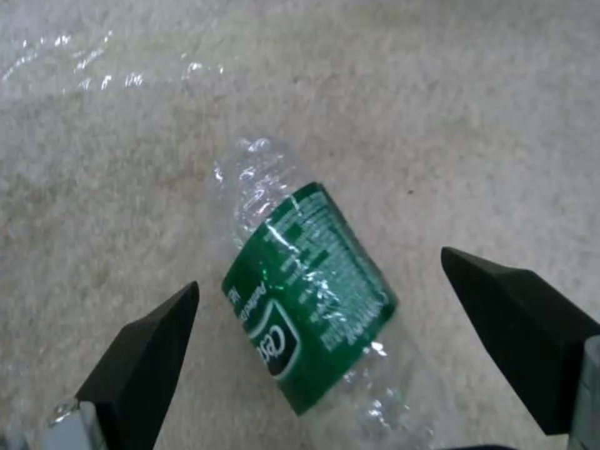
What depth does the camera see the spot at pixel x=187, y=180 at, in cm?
Roughly 17.3 centimetres.
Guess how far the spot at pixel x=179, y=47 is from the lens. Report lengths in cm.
It's roughly 20.3 centimetres from the lens.
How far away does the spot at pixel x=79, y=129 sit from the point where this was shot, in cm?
It's 17.6 centimetres away.
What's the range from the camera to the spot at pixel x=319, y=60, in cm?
It's about 21.2 centimetres away.
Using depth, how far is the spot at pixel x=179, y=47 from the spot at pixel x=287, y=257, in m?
0.157 metres
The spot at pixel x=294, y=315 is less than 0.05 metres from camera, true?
no
